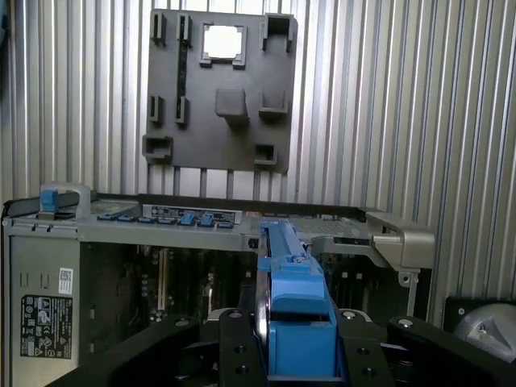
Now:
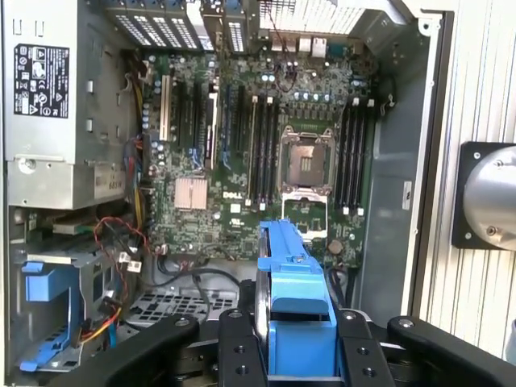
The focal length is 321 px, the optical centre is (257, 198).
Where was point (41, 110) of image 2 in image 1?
[46, 352]
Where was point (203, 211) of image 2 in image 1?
hidden
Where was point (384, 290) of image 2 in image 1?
out of view
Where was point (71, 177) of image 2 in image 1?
out of view
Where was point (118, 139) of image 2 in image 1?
[118, 325]
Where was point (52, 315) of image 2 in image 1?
out of view
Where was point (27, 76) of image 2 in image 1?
[32, 323]
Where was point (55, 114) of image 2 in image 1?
[59, 355]
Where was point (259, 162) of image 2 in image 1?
hidden
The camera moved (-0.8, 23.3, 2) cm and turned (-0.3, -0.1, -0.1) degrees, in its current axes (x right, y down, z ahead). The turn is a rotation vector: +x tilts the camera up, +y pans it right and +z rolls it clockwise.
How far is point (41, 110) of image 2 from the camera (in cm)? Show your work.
Same point in image 1: (46, 352)
Lens distortion: small
With the camera's turn undone = (46, 352) rotated by (0.3, 0.1, 0.1) degrees = (47, 349)
Disparity in y = 349 - 110 = 239 px
Pixels from centre = 349 - 198 = 151 px
Depth = (focal length · move down - pixels from centre · move ahead) / disparity = (321 · 23.3 - 151 · 2) / 239 = (7479.3 - 302) / 239 = 7177.3 / 239 = 30.0 cm
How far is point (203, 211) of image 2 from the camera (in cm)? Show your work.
Same point in image 1: hidden, so can't triangulate
Depth by eye ≈ 45.4 cm
